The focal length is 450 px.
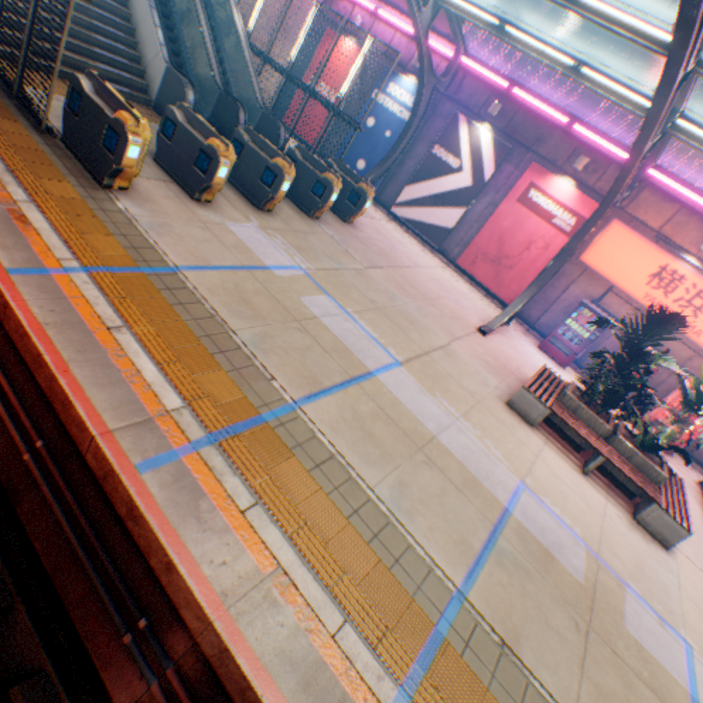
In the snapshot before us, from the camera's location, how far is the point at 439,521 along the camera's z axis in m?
6.09

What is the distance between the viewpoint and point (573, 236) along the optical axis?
13.9m

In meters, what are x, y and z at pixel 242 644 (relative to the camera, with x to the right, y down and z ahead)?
(-0.88, 2.32, 3.72)

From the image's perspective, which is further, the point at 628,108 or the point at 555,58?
the point at 555,58

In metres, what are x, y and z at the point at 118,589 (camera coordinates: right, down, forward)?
(-2.15, 2.16, 4.21)

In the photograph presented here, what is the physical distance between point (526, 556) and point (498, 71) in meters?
15.8

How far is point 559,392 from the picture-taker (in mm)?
10945

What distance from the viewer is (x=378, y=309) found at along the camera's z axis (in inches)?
411

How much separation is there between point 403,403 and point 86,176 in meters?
6.93

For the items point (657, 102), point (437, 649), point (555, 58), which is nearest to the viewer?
point (437, 649)

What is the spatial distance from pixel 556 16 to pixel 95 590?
41623 millimetres

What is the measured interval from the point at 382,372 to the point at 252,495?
399 cm

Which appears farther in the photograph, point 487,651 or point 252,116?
point 252,116

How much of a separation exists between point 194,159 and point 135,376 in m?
6.04

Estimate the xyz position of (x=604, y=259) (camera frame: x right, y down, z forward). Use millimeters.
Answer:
(8093, -2999, 14634)

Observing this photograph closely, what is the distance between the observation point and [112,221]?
718 cm

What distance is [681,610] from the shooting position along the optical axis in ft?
25.4

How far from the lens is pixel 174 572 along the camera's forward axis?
3910 mm

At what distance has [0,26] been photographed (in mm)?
8311

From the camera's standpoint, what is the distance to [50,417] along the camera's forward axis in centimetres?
476

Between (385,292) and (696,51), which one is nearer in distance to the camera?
(696,51)

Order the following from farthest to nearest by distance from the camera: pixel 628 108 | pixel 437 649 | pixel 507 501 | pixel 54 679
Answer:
pixel 628 108
pixel 507 501
pixel 437 649
pixel 54 679

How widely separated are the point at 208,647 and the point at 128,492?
1.46 m
